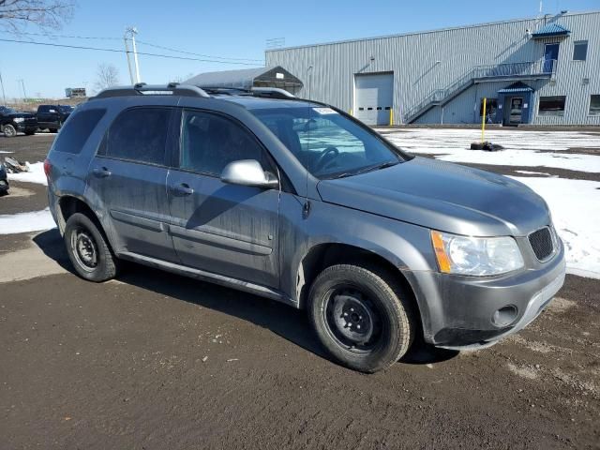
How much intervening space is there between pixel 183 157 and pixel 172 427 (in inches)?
82.9

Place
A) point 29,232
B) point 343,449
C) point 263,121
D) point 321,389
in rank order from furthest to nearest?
point 29,232 > point 263,121 > point 321,389 > point 343,449

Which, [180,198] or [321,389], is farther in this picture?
[180,198]

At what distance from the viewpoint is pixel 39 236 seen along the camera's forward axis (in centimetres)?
684

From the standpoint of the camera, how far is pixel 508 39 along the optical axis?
137 feet

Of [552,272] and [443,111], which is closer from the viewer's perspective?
[552,272]

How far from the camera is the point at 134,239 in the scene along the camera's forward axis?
4449mm

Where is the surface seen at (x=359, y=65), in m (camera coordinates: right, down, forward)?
(6.10, -16.38, 50.06)

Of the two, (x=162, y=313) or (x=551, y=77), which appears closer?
(x=162, y=313)

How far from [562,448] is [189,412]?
2.06m

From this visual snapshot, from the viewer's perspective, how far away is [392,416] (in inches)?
111

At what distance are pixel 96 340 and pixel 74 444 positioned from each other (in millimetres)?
1257

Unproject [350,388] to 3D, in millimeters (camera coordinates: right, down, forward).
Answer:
(320, 1043, 3113)

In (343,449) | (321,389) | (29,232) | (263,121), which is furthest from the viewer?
(29,232)

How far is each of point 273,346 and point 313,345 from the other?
30cm

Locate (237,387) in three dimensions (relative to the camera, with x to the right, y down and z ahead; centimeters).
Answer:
(-40, 105, 316)

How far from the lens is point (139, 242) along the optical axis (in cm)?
442

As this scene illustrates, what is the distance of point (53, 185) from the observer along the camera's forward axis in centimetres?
509

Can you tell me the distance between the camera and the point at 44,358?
3562 mm

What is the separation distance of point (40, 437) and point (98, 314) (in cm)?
166

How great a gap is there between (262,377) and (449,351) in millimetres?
1365

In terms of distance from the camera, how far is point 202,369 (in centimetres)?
337

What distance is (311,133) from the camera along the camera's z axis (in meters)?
3.95
